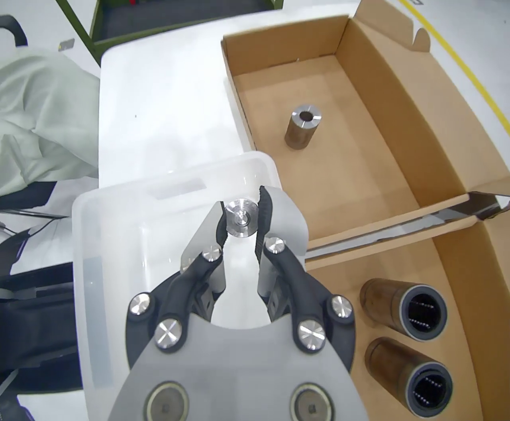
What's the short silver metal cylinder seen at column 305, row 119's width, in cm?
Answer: Around 3.5 centimetres.
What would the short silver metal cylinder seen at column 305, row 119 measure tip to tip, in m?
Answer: Around 0.062 metres.
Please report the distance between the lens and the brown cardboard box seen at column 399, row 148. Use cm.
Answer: Around 26.6 centimetres.
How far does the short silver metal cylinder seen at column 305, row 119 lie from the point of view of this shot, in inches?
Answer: Around 10.0 inches.
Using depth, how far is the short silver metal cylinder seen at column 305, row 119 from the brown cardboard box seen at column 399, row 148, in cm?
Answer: Around 14.7 centimetres.
